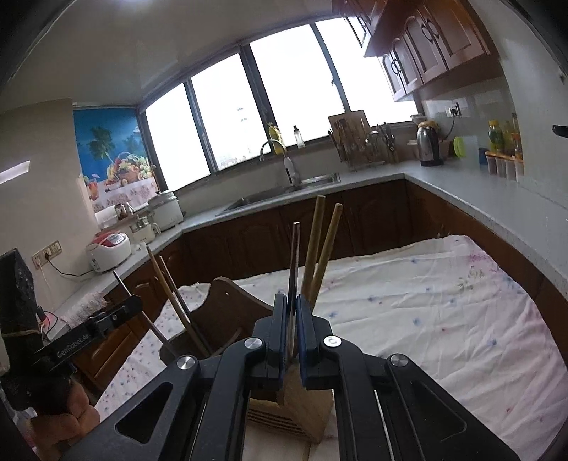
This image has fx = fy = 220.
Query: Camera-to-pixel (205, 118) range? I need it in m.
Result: approximately 1.73 m
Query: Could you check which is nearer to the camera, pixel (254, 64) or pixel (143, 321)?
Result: pixel (143, 321)
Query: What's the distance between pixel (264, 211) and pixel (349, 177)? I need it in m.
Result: approximately 0.55 m
